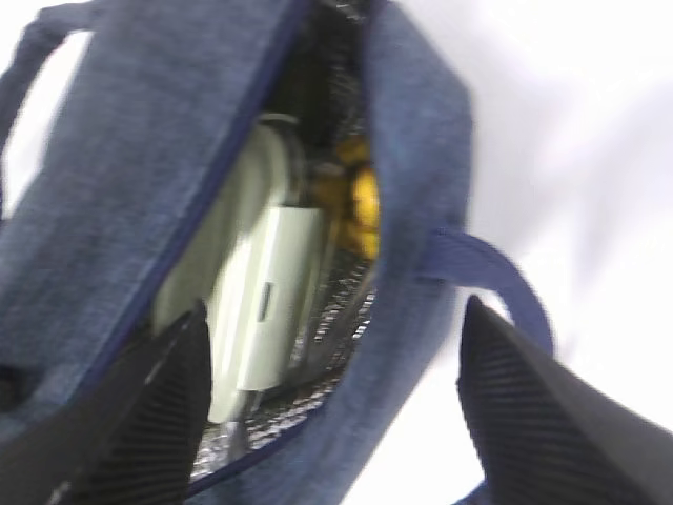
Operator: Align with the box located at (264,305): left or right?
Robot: left
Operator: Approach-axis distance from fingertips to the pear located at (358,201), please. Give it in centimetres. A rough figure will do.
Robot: approximately 15 cm
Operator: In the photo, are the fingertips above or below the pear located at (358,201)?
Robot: below
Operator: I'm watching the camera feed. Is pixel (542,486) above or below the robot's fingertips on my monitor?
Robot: below
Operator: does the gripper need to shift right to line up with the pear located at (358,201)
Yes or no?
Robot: yes
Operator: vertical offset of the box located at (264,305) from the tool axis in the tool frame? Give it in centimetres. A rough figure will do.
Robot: down 5 cm
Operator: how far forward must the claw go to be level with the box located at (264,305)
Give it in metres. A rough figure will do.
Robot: approximately 0.09 m
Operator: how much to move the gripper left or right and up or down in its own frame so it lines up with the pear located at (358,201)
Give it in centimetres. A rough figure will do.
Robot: right 1 cm; down 2 cm
